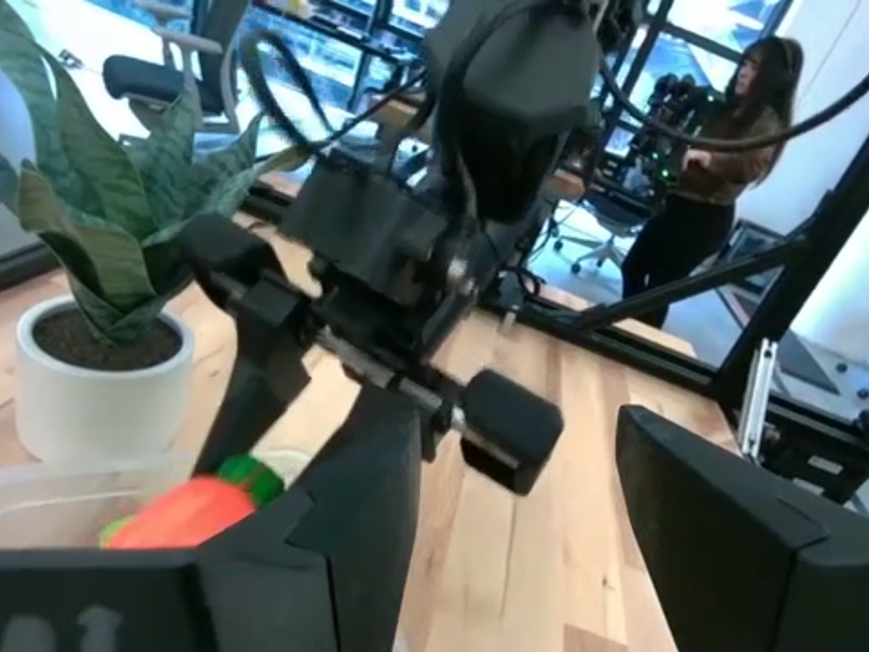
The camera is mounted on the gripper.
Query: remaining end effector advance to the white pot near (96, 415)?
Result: 7.9 inches
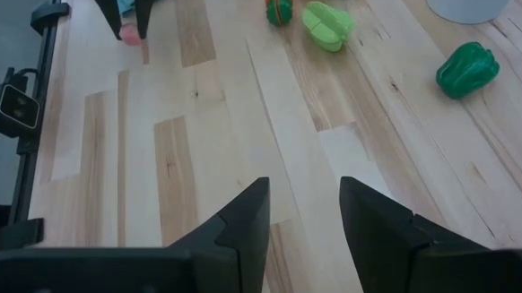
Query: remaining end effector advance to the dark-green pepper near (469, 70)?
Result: 7.8 inches
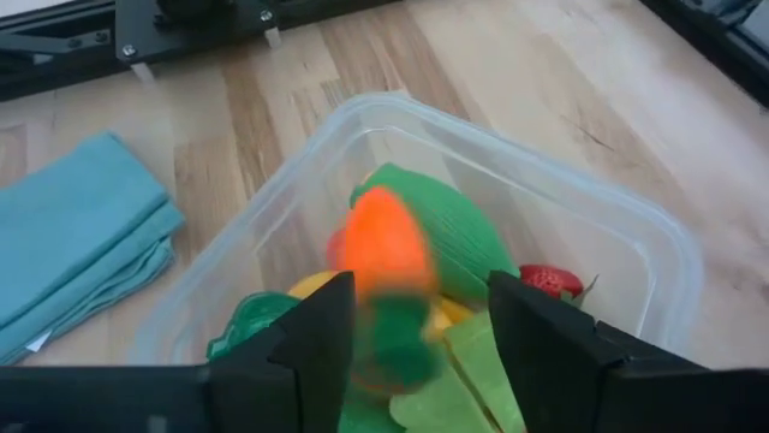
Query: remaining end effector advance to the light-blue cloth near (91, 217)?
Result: 4.7 inches
